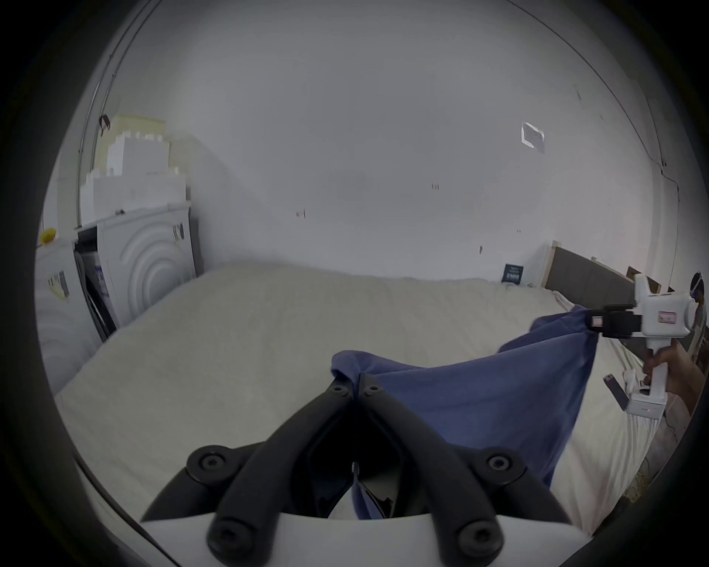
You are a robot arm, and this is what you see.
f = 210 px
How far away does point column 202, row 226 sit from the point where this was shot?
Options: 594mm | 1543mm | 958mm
958mm

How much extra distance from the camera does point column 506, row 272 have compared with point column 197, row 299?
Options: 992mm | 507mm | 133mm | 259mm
507mm

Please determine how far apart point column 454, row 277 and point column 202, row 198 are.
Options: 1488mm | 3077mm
1488mm

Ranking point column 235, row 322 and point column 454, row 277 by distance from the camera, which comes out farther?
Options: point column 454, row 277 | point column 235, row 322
point column 454, row 277

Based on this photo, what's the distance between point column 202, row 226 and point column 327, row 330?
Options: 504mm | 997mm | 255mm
997mm

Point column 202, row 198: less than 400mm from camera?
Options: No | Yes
No

